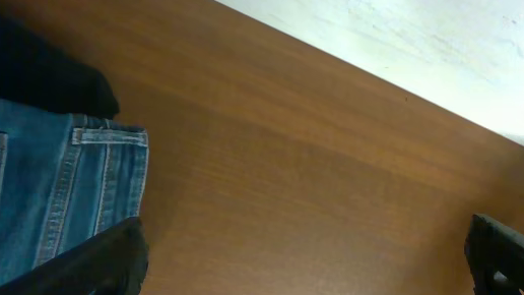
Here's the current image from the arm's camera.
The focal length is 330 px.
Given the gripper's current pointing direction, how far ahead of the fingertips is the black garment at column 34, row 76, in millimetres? 225 millimetres
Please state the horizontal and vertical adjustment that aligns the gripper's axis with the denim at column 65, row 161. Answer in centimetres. 19.2 centimetres left / 7.3 centimetres down
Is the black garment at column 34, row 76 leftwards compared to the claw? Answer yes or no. yes
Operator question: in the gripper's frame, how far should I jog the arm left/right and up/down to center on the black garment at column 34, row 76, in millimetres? 262 millimetres left / 31 millimetres down
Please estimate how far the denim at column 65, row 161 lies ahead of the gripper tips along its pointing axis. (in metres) 0.145 metres
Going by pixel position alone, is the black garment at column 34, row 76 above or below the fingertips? above
